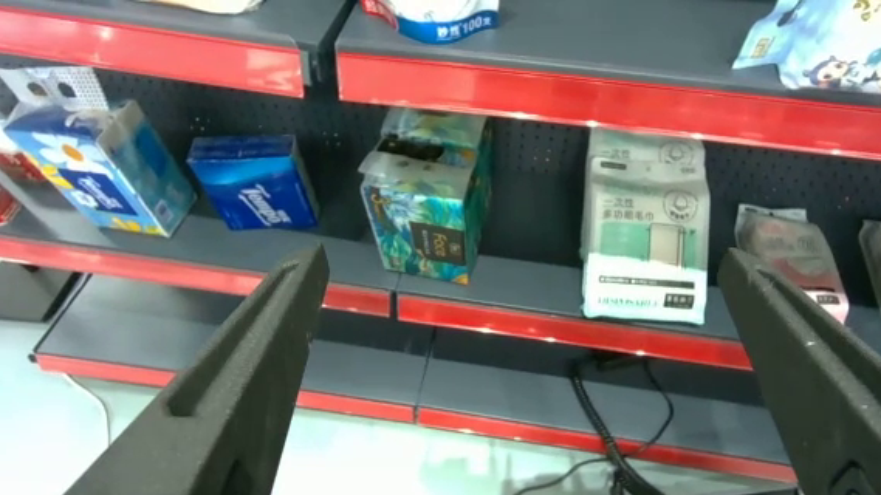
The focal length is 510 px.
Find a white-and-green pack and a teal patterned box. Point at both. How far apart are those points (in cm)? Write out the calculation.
White-and-green pack: at (646, 218), depth ≈ 73.1 cm
Teal patterned box: at (425, 195), depth ≈ 62.6 cm
Gap across the image ≈ 30.8 cm
Depth gap = 73.1 − 62.6 = 10.5 cm
Straight-line distance = √(gap across the image² + depth gap²) = √(30.8² + 10.5²) = 32.5 cm
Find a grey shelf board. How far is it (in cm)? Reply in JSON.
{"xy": [649, 40], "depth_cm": 43.5}
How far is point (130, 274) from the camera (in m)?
0.892
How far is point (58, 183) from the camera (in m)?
0.817
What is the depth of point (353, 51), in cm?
43.6
